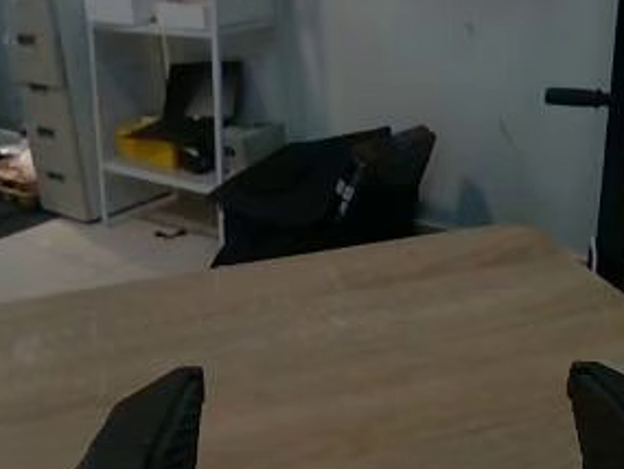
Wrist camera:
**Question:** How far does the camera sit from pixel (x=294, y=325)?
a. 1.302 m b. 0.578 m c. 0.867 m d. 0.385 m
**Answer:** b

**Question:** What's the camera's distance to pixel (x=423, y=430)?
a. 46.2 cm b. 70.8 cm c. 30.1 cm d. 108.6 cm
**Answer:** a

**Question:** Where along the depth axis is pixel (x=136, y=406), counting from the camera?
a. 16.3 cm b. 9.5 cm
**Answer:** b

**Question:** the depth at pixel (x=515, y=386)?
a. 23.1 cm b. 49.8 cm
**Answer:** b

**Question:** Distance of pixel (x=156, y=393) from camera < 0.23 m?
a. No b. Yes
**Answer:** b

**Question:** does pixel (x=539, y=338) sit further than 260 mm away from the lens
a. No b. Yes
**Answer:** b

